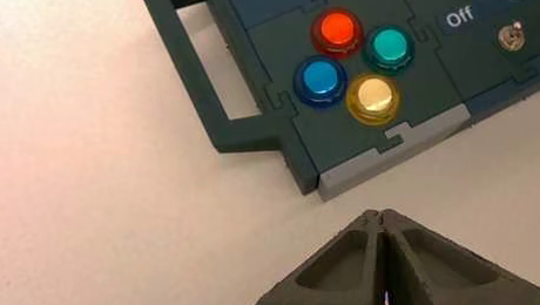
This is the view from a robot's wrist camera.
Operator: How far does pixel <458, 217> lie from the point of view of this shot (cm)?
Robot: 37.3 cm, roughly.
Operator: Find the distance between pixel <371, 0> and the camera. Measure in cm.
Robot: Maybe 31.8 cm.
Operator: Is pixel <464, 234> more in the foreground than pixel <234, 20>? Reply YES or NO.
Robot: NO
